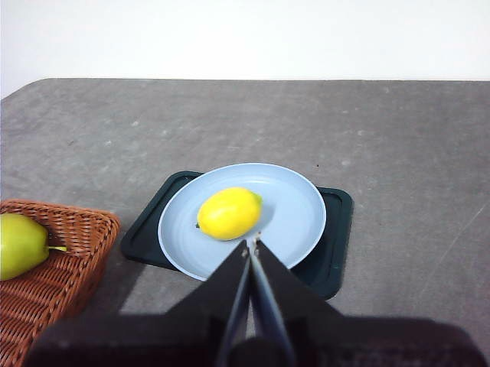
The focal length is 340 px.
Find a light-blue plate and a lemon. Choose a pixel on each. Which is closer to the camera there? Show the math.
Light-blue plate: pixel (293, 217), depth: about 42.5 cm
Lemon: pixel (228, 214), depth: about 38.0 cm
Compare the depths: 38.0 < 42.5
Closer: lemon
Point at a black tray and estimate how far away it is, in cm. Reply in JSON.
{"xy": [320, 271], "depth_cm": 37.0}
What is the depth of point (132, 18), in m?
0.77
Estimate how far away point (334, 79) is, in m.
0.73
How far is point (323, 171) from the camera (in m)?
0.51
